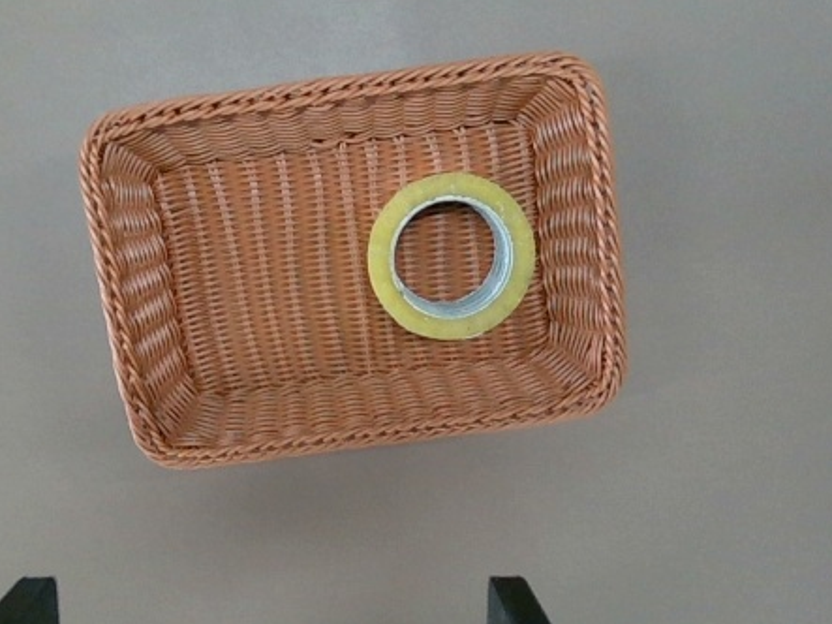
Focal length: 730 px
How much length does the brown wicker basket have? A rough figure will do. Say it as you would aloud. thirty-four centimetres
